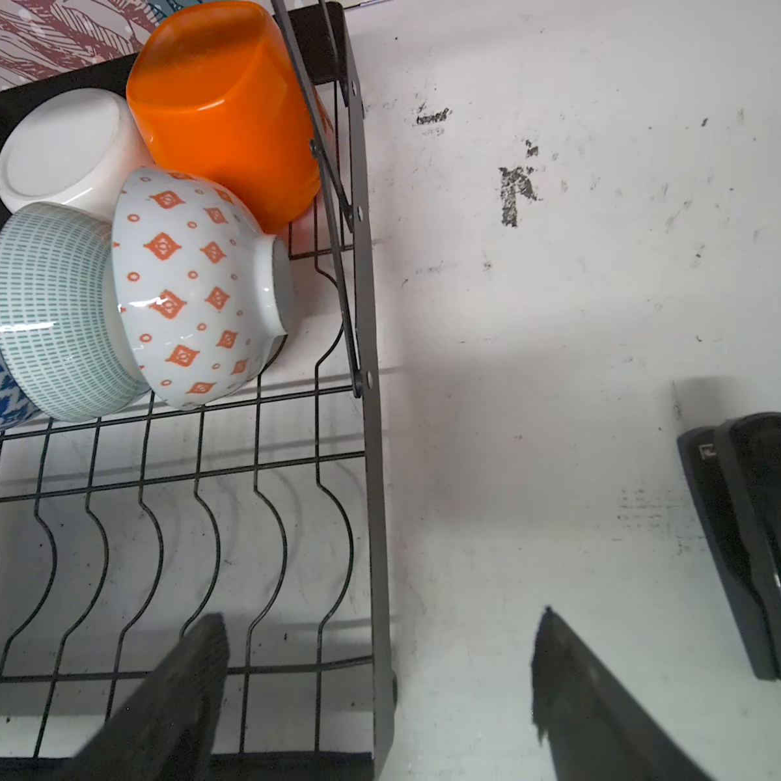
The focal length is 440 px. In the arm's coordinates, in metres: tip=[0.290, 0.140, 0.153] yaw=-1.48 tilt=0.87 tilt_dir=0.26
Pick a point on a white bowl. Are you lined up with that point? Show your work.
White bowl: pixel (71, 153)
Where the gripper would land, going straight down: (428, 600)
Gap right in the image ≈ -0.210 m
Gap up in the image ≈ 0.246 m
Image right, in the arm's axes = (cos(yaw), sin(yaw)) = (cos(-1.48), sin(-1.48)) = (0.091, -0.996)
Image up, in the arm's axes = (-sin(yaw), cos(yaw)) = (0.996, 0.091)
Move = gap right · image right + gap up · image up = -0.210 · (0.091, -0.996) + 0.246 · (0.996, 0.091) = (0.226, 0.232) m
Target = tip + move = (0.290, 0.140) + (0.226, 0.232) = (0.516, 0.372) m
Length of the move = √(0.226² + 0.232²) = 0.324 m
Lined up (within 0.02 m)? 0.324 ≥ 0.02, so no
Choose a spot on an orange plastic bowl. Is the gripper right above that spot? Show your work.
Orange plastic bowl: pixel (215, 99)
Where the gripper would land, going straight down: (428, 600)
Gap right in the image ≈ -0.093 m
Gap up in the image ≈ 0.228 m
Image right, in the arm's axes = (cos(yaw), sin(yaw)) = (cos(-1.48), sin(-1.48)) = (0.091, -0.996)
Image up, in the arm's axes = (-sin(yaw), cos(yaw)) = (0.996, 0.091)
Move = gap right · image right + gap up · image up = -0.093 · (0.091, -0.996) + 0.228 · (0.996, 0.091) = (0.219, 0.113) m
Target = tip + move = (0.290, 0.140) + (0.219, 0.113) = (0.509, 0.253) m
Length of the move = √(0.219² + 0.113²) = 0.246 m
Lined up (within 0.02 m)? 0.246 ≥ 0.02, so no
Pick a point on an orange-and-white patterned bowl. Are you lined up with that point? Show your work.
Orange-and-white patterned bowl: pixel (202, 272)
Where the gripper would land, going straight down: (428, 600)
Gap right in the image ≈ -0.083 m
Gap up in the image ≈ 0.125 m
Image right, in the arm's axes = (cos(yaw), sin(yaw)) = (cos(-1.48), sin(-1.48)) = (0.091, -0.996)
Image up, in the arm's axes = (-sin(yaw), cos(yaw)) = (0.996, 0.091)
Move = gap right · image right + gap up · image up = -0.083 · (0.091, -0.996) + 0.125 · (0.996, 0.091) = (0.117, 0.094) m
Target = tip + move = (0.290, 0.140) + (0.117, 0.094) = (0.407, 0.234) m
Length of the move = √(0.117² + 0.094²) = 0.150 m
Lined up (within 0.02 m)? 0.150 ≥ 0.02, so no
